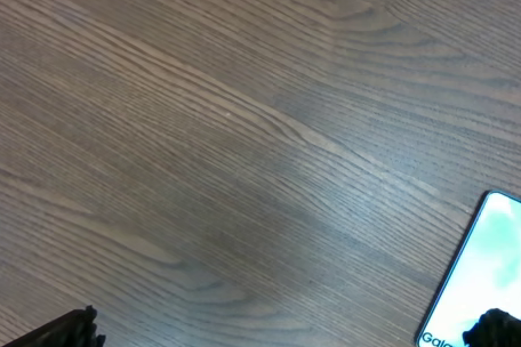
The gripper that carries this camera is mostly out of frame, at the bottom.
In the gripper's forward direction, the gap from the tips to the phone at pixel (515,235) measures 20.8 centimetres.
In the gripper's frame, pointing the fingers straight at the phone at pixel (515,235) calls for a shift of 21.3 centimetres right and 9.8 centimetres down.
